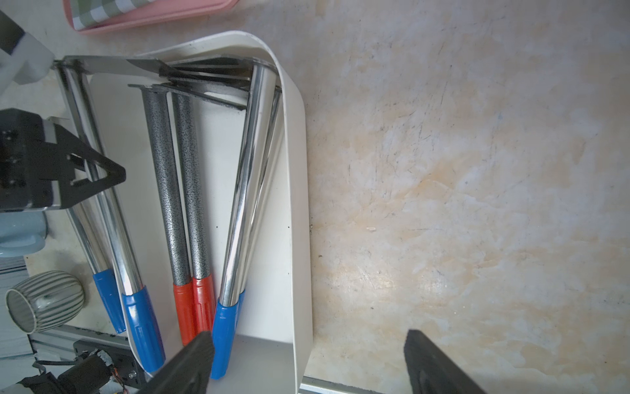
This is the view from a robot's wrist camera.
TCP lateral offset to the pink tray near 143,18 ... Left by 22.8cm.
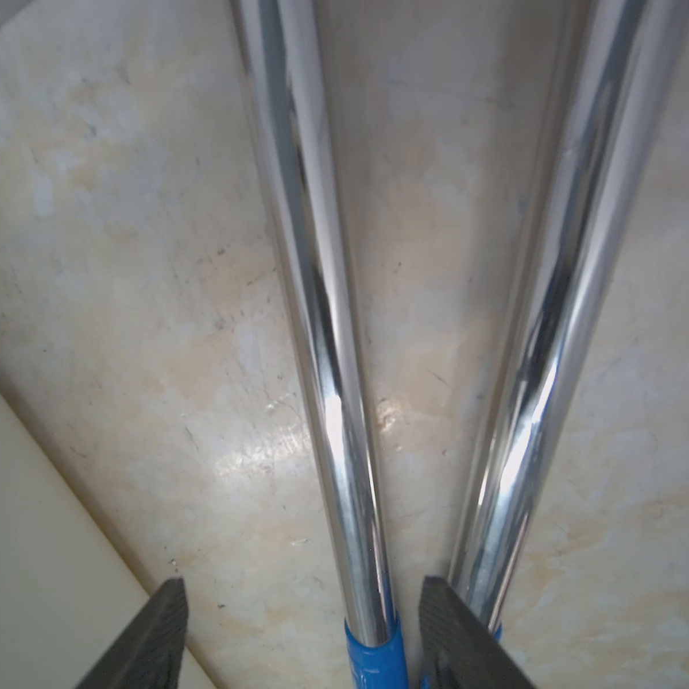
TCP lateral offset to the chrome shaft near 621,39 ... Right by 6.3cm.
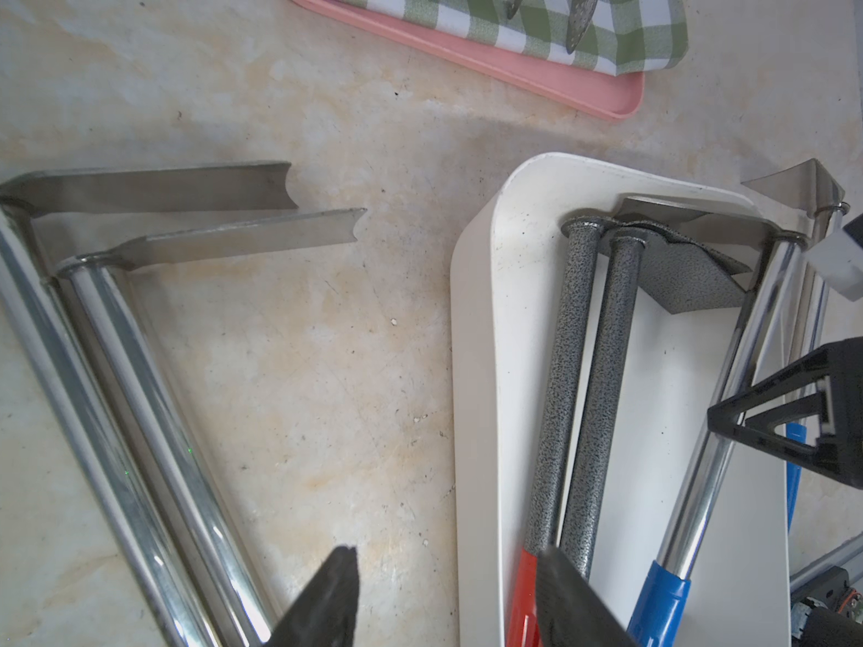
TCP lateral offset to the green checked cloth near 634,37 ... Right by 17.0cm.
